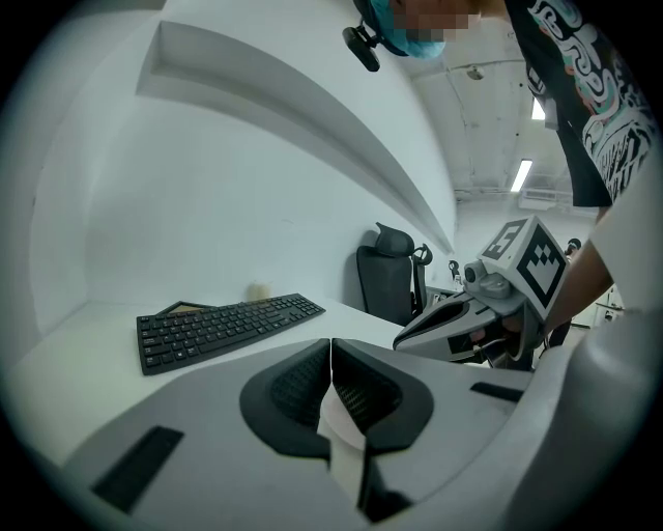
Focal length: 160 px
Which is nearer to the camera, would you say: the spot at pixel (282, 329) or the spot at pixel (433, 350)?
the spot at pixel (433, 350)
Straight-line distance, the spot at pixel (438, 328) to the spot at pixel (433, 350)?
about 21 mm
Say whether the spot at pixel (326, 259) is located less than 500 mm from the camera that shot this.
no
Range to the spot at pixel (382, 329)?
about 439 mm
